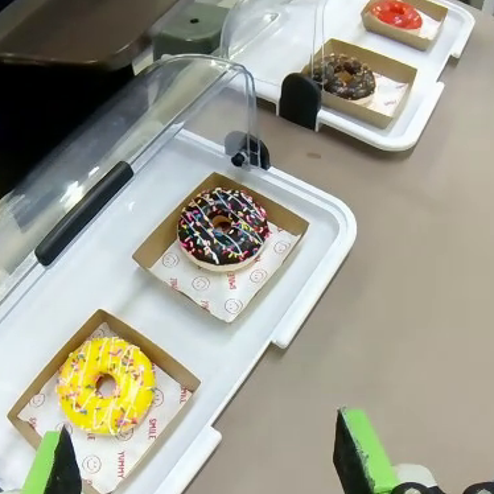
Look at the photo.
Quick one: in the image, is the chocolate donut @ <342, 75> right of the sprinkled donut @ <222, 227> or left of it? right
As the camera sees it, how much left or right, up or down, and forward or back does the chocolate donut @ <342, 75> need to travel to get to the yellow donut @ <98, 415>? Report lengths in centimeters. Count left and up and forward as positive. (+29.1, -40.4, -18.0)
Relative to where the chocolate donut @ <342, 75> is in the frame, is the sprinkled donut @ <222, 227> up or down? down
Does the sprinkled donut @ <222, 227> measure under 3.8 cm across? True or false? False.
